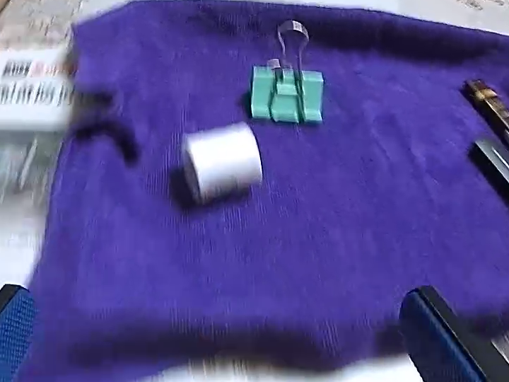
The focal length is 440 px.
(1) Hey, how wide's the white roll near 219,160? Reply in plain English.
Solution: The span of the white roll near 219,160 from edge to edge is 36 mm.
(2) The white roll near 219,160 or the green binder clip: which one is nearer the camera? Reply in plain English.
Solution: Looking at the white roll near 219,160 and the green binder clip, what sits nearer the lens is the white roll.
